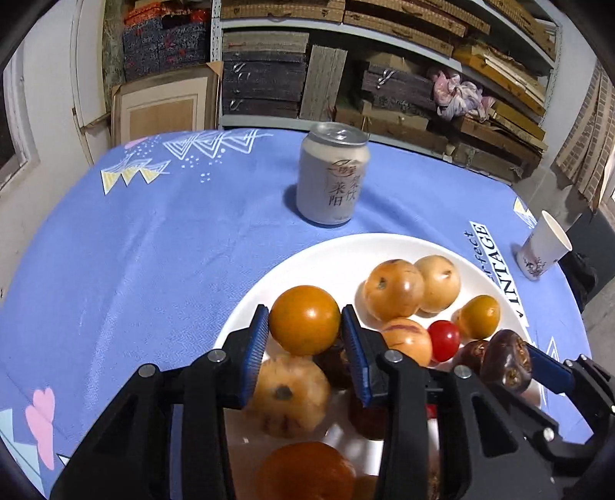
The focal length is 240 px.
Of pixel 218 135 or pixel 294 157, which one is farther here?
pixel 218 135

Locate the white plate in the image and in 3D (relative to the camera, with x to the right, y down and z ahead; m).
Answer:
(338, 253), at (0.026, 0.000, 0.172)

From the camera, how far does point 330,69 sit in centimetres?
84.2

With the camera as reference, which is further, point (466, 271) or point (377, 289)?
point (466, 271)

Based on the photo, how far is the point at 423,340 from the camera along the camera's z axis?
0.123 metres

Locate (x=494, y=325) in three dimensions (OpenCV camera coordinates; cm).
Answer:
(15.4, 5.8, 13.7)

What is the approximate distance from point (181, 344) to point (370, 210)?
9.03 inches

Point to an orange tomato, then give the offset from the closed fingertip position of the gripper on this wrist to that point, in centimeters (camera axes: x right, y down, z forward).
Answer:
(304, 319), offset (0.1, -0.3, -2.1)

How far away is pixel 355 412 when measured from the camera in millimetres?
101

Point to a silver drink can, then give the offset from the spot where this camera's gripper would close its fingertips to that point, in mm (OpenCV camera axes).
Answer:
(332,178), offset (25, -99, 64)

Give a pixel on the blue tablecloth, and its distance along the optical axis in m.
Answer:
(153, 250), 0.191 m

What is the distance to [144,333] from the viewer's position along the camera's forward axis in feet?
0.466

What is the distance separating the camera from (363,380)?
0.070m

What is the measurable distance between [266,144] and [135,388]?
335 millimetres

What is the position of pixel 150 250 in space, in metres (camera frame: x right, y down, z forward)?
(-0.145, -0.003, 0.191)

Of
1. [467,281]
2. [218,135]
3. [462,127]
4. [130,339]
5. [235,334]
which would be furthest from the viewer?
[462,127]

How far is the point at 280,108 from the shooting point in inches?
39.23

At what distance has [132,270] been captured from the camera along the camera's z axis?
174 mm

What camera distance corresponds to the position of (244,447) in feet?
0.310

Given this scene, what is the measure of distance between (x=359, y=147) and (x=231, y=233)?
14.1 centimetres

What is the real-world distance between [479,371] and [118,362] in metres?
0.245
